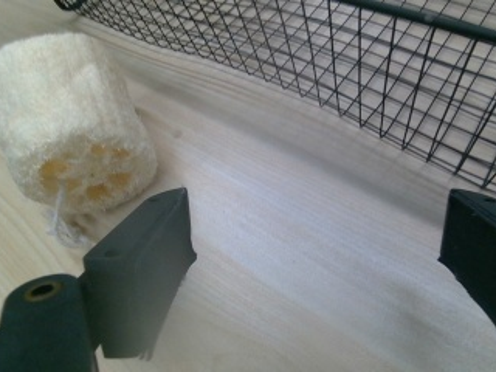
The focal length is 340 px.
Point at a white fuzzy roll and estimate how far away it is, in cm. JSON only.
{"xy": [70, 134], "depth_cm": 13.5}
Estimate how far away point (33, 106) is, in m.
0.140
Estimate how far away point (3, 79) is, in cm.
15.0
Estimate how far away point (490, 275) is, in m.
0.079
